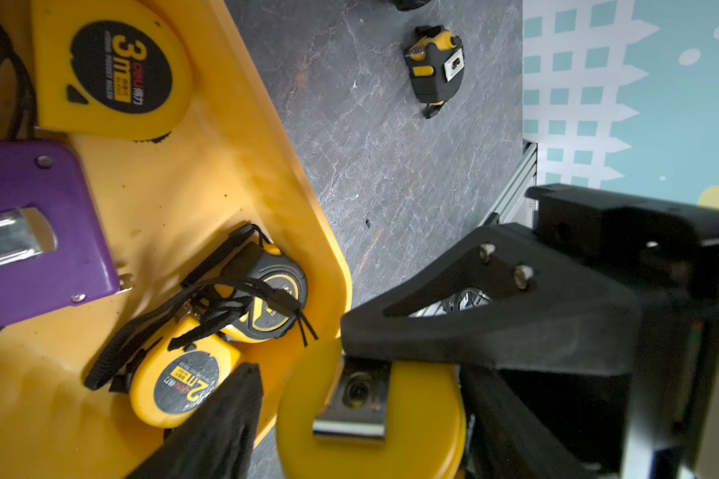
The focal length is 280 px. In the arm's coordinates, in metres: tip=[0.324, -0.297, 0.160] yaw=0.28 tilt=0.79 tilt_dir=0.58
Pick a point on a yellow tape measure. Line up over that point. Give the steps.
Yellow tape measure: at (419, 416)
Where the gripper would land: (353, 381)
Offset right in the image ≈ -0.001 m
Offset up in the image ≈ 0.008 m, ignoring height (the point only appears below the landing spot because of the viewpoint)
Image right, in the arm's axes = (cos(yaw), sin(yaw)) = (cos(0.28), sin(0.28)) = (0.961, 0.276)
Image up, in the arm's axes = (-sin(yaw), cos(yaw)) = (-0.276, 0.961)
Move = offset right × image right + offset up × image up = -0.001 × (0.961, 0.276) + 0.008 × (-0.276, 0.961) = (-0.003, 0.007) m
Goal = tip + move = (0.324, -0.297) + (-0.003, 0.007) = (0.321, -0.290) m
Distance to move = √((-0.003)² + 0.007²) = 0.008 m
Lined up before the move (within 0.02 m)? 0.008 < 0.02, so yes
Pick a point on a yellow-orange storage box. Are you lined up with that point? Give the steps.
Yellow-orange storage box: at (298, 204)
Where the gripper would land: (353, 381)
Offset right in the image ≈ 0.044 m, ignoring height (the point only appears left of the landing spot because of the viewpoint)
Offset up in the image ≈ 0.037 m
Image right, in the arm's axes = (cos(yaw), sin(yaw)) = (cos(0.28), sin(0.28)) = (0.961, 0.276)
Image up, in the arm's axes = (-sin(yaw), cos(yaw)) = (-0.276, 0.961)
Move = offset right × image right + offset up × image up = 0.044 × (0.961, 0.276) + 0.037 × (-0.276, 0.961) = (0.032, 0.048) m
Goal = tip + move = (0.324, -0.297) + (0.032, 0.048) = (0.356, -0.249) m
Distance to move = √(0.032² + 0.048²) = 0.058 m
Lined up (within 0.02 m)? 0.058 ≥ 0.02, so no
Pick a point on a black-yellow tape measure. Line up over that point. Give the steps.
Black-yellow tape measure: at (434, 69)
Where the gripper would land: (353, 381)
Offset right in the image ≈ 0.211 m
Offset up in the image ≈ 0.137 m
Image right, in the arm's axes = (cos(yaw), sin(yaw)) = (cos(0.28), sin(0.28)) = (0.961, 0.276)
Image up, in the arm's axes = (-sin(yaw), cos(yaw)) = (-0.276, 0.961)
Move = offset right × image right + offset up × image up = 0.211 × (0.961, 0.276) + 0.137 × (-0.276, 0.961) = (0.165, 0.190) m
Goal = tip + move = (0.324, -0.297) + (0.165, 0.190) = (0.489, -0.107) m
Distance to move = √(0.165² + 0.190²) = 0.252 m
Lined up before the move (within 0.02 m)? 0.252 ≥ 0.02, so no
